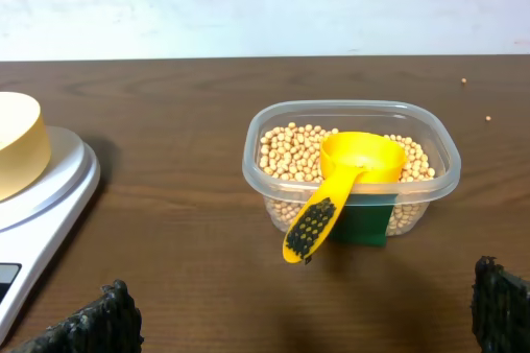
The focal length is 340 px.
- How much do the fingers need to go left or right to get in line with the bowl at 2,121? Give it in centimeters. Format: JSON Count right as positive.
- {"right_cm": -27}
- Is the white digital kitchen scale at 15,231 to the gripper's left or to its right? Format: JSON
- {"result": "left"}
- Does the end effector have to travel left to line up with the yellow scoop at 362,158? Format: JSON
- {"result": false}
